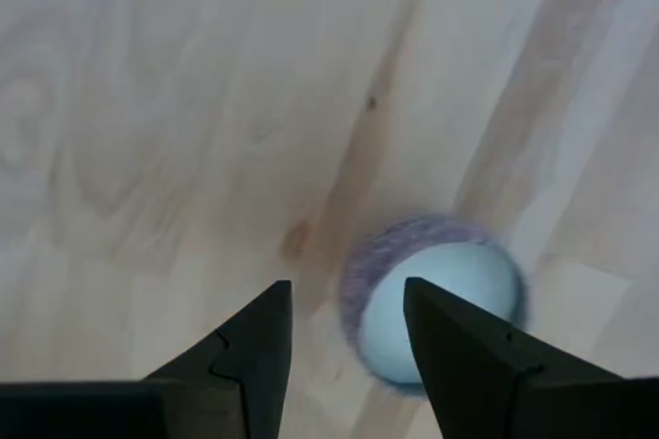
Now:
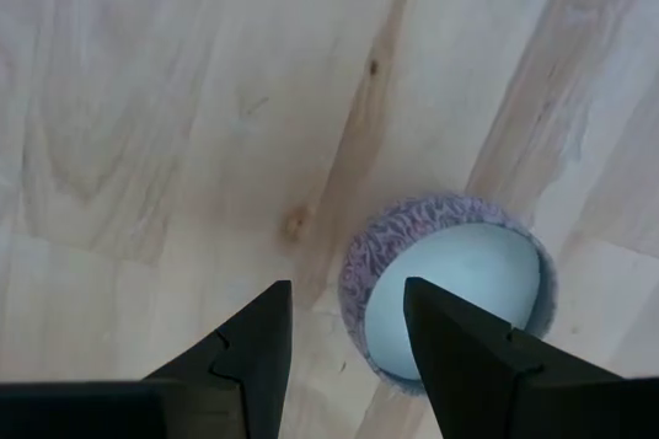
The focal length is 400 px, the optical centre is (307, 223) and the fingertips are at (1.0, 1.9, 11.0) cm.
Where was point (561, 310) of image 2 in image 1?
[535, 321]
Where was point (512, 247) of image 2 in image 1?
[492, 265]
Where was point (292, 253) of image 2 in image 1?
[293, 266]
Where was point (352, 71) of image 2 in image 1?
[352, 104]
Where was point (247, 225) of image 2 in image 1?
[253, 239]
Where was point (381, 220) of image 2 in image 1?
[377, 238]
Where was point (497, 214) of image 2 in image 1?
[479, 235]
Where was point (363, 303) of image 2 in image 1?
[360, 311]
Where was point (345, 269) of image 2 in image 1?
[343, 281]
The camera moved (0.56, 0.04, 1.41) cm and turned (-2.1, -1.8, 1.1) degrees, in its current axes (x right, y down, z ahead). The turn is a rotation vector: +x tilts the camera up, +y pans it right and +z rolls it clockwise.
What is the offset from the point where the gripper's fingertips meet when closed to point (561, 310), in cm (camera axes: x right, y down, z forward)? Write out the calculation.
Match in image 1: (535, 321)
Lens distortion: small
With the camera's turn undone = (535, 321) rotated by (2.1, 1.8, -1.1) degrees = (552, 303)
Parallax in x = 552 - 561 = -9 px, too small to triangulate
Estimated depth: about 16.5 cm
Right of the camera = (x - centre x) * depth / focal length = (561 - 307) * 16.5 / 400 = 10.5 cm
Down from the camera = (y - centre y) * depth / focal length = (310 - 223) * 16.5 / 400 = 3.6 cm
From the fingertips = (right, down, depth) - fingertips = (10.5, 3.6, 16.5) - (1.0, 1.9, 11.0) = (9.5, 1.7, 5.5) cm
Between the fingers? no
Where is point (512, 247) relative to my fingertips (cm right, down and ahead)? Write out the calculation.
Match in image 1: (492, 265)
Lens distortion: small
With the camera's turn undone = (492, 265) rotated by (2.1, 1.8, -1.1) degrees = (508, 247)
Parallax in x = 508 - 512 = -4 px, too small to triangulate
Estimated depth: about 13.4 cm
Right of the camera = (x - centre x) * depth / focal length = (512 - 307) * 13.4 / 400 = 6.9 cm
Down from the camera = (y - centre y) * depth / focal length = (247 - 223) * 13.4 / 400 = 0.8 cm
From the fingertips = (right, down, depth) - fingertips = (6.9, 0.8, 13.4) - (1.0, 1.9, 11.0) = (5.9, -1.1, 2.4) cm
Between the fingers? no
